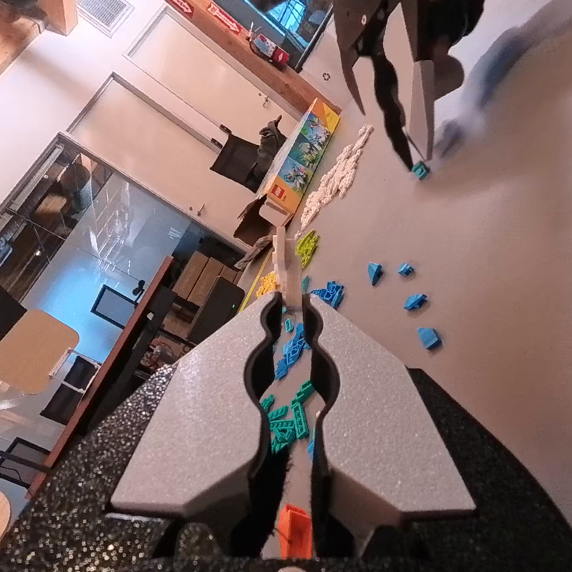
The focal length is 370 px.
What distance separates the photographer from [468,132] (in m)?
0.287

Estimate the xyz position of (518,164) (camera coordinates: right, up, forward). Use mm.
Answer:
(128, 64, 214)

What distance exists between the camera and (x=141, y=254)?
13.440ft

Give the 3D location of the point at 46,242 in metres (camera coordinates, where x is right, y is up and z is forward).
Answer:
(-2.356, 0.384, 3.743)

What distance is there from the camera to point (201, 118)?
187.72 inches

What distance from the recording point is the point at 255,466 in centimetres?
6.7

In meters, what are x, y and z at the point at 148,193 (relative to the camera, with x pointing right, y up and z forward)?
(-1.523, 0.964, 4.293)

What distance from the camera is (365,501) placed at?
0.062 meters

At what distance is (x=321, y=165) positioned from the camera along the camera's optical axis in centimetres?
71.6

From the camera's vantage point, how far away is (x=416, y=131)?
0.970ft

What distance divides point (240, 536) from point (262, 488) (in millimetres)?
40

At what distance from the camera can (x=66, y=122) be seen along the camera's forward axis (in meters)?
4.062

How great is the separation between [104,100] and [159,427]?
5.083 m

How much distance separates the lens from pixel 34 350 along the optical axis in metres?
1.529
